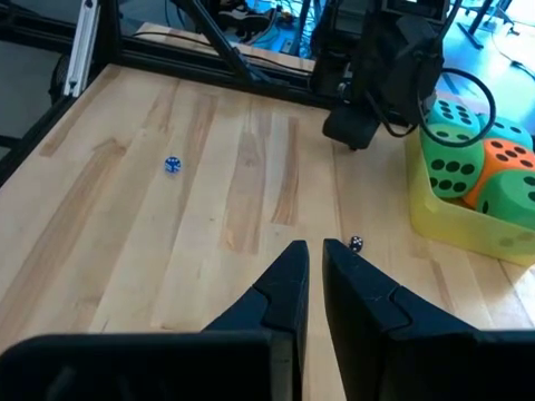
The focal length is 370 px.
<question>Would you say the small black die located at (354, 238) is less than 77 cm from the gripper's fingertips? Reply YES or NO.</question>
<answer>YES.</answer>
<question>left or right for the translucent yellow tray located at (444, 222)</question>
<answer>Right, I think.</answer>
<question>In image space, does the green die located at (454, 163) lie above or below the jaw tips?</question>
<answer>In the frame, the green die located at (454, 163) is above the jaw tips.</answer>
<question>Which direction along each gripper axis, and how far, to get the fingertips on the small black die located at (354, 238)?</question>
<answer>It's 7 cm right, 14 cm down and 29 cm forward in the gripper's frame.</answer>
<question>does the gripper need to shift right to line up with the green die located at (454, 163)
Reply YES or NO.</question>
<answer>YES.</answer>
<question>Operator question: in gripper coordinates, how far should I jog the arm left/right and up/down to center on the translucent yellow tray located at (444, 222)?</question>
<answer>It's 18 cm right and 13 cm down.</answer>
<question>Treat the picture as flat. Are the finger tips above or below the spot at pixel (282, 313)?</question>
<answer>In the picture, the finger tips are above the spot at pixel (282, 313).</answer>
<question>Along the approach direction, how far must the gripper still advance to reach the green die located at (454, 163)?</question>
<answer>That'd be 36 cm.</answer>
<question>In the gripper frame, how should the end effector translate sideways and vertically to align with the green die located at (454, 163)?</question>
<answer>The alignment correction needed for the green die located at (454, 163) in the gripper's frame is 21 cm right and 7 cm down.</answer>
